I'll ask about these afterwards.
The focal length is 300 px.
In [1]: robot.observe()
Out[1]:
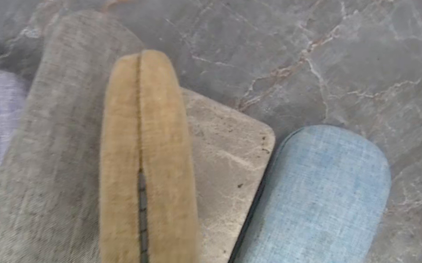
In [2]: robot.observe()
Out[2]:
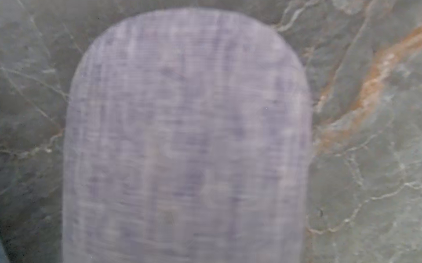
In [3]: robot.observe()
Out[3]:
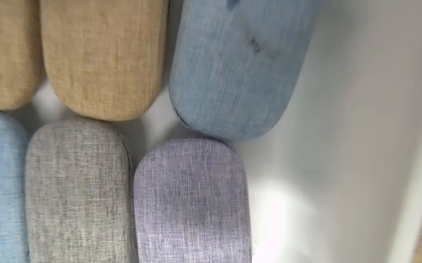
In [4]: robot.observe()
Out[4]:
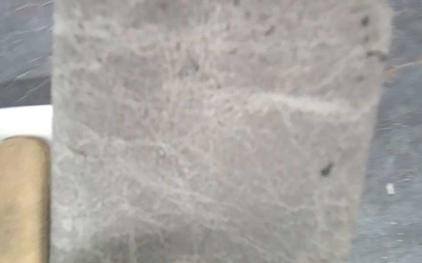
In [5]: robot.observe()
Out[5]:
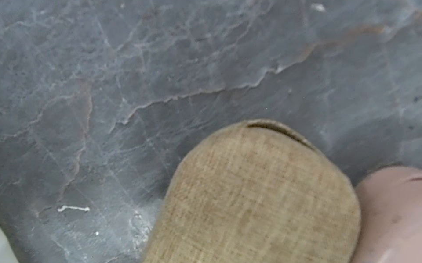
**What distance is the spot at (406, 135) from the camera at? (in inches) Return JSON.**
{"estimate_in": 4.2}

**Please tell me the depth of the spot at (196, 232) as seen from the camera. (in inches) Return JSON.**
{"estimate_in": 3.4}

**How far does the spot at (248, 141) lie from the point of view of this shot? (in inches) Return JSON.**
{"estimate_in": 3.3}

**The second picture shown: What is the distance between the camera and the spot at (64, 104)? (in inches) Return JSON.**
{"estimate_in": 3.8}

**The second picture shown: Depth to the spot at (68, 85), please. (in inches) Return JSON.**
{"estimate_in": 3.8}

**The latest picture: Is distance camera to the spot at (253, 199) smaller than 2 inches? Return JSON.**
{"estimate": false}

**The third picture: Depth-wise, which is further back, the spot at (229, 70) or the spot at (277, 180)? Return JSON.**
{"estimate": "spot at (277, 180)"}

